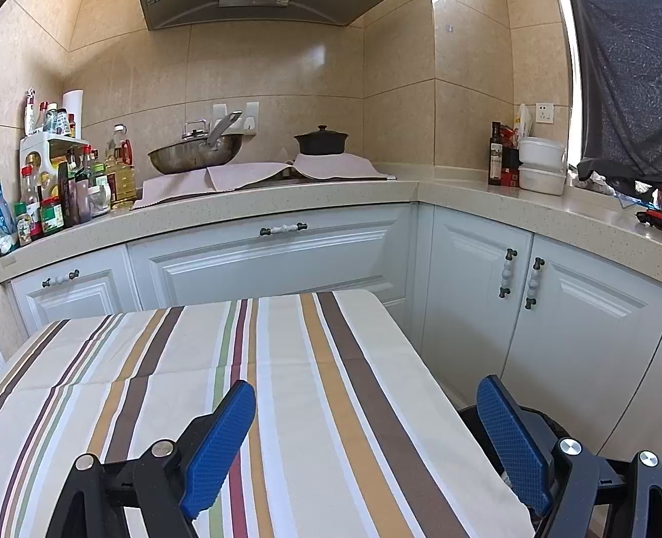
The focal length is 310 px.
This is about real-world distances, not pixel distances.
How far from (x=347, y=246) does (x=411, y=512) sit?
0.723 meters

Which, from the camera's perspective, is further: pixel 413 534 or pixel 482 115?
pixel 482 115

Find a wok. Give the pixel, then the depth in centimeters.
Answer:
(193,154), 79.3 centimeters

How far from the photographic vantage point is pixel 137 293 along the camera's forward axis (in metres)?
0.663

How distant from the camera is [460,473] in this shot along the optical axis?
8.15 inches

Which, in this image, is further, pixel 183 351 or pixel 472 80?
pixel 472 80

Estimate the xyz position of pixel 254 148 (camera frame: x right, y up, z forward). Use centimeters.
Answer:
(-32.0, 49.3, 118.8)

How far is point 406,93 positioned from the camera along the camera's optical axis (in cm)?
101.5

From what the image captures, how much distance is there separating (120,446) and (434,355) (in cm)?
92.3

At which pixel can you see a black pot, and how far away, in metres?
[320, 143], 1.000 metres

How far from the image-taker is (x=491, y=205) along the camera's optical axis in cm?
63.2

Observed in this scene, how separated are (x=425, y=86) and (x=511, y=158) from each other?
393mm

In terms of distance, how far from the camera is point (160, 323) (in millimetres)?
490

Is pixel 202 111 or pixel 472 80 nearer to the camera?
pixel 472 80

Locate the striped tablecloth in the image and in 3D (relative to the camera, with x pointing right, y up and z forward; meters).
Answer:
[310, 366], at (-0.026, -0.119, 0.371)

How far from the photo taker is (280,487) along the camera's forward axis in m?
0.209

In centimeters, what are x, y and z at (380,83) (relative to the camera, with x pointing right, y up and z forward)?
(18.7, 79.3, 114.9)

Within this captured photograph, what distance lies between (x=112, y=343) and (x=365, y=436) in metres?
0.443

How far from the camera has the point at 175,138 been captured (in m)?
1.051

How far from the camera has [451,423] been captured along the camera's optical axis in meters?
0.264
